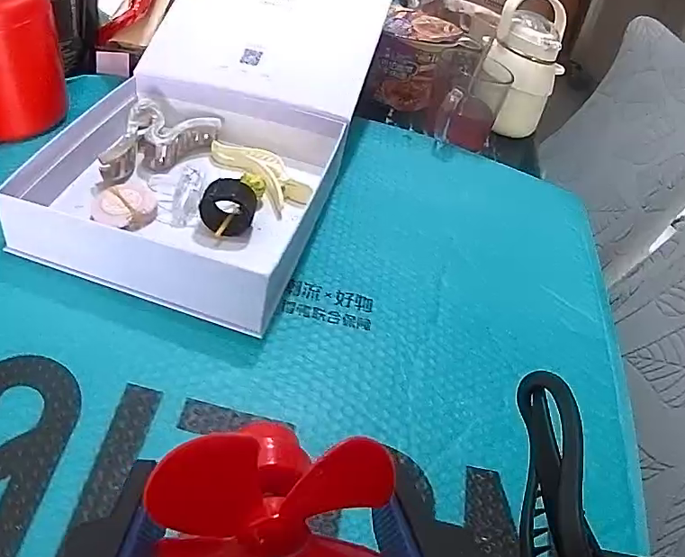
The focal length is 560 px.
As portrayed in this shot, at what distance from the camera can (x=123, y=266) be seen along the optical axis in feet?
1.189

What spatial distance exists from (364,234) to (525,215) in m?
0.182

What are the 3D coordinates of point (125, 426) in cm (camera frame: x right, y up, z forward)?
(-13.0, -8.9, 30.6)

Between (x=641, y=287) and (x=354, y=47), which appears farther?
(x=641, y=287)

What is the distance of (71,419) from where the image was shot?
30.0cm

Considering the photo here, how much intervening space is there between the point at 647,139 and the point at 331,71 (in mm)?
566

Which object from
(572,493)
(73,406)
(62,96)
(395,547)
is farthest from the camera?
(62,96)

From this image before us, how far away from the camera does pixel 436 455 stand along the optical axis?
0.340 m

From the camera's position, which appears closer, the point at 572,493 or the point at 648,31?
the point at 572,493

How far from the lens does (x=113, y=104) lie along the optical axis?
18.98 inches

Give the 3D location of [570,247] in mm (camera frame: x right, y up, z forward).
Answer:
(229, 35, 522)

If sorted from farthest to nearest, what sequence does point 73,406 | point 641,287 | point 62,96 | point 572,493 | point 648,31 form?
1. point 648,31
2. point 641,287
3. point 62,96
4. point 73,406
5. point 572,493

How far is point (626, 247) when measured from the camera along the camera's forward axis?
75.4 centimetres

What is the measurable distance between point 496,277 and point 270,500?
41.2 cm

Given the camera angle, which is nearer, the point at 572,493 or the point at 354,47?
the point at 572,493

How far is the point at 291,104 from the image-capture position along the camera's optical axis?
1.636ft

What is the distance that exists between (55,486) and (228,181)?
0.865ft

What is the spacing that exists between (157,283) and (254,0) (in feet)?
1.138

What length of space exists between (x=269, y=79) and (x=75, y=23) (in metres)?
0.254

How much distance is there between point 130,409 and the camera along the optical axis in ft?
1.033

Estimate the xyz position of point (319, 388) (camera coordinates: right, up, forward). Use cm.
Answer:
(-1.4, -7.1, 35.5)

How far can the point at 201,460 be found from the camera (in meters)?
0.090

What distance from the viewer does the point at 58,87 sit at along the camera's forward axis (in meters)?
0.501
